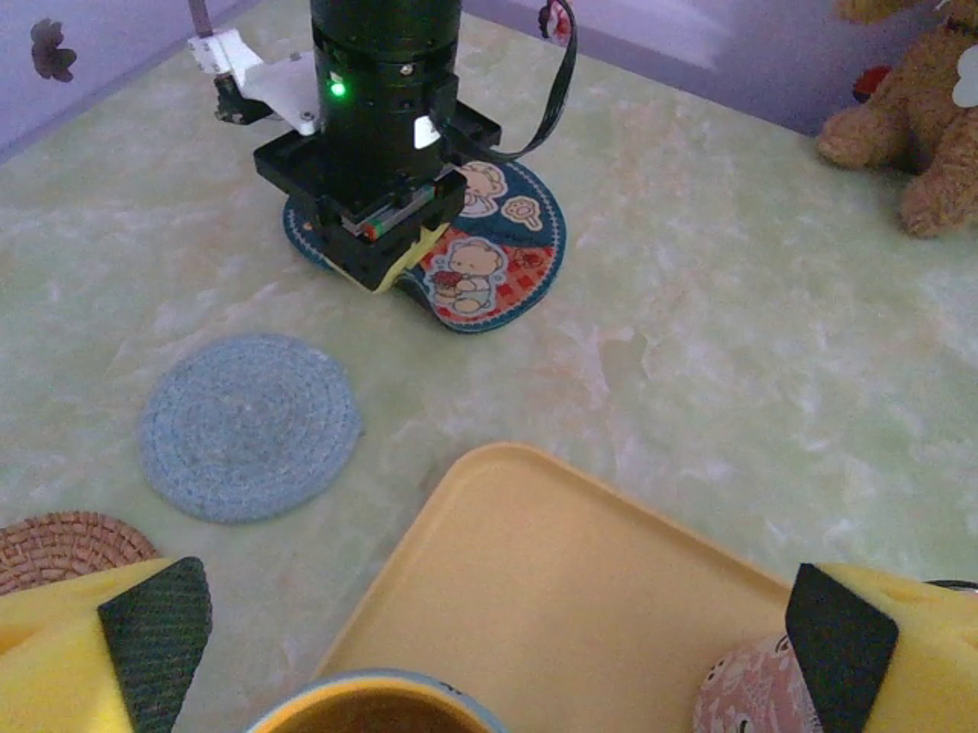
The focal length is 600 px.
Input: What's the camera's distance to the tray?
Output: 27.1 cm.
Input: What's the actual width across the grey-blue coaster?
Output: 10.4 cm.
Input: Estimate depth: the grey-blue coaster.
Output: 30.2 cm.
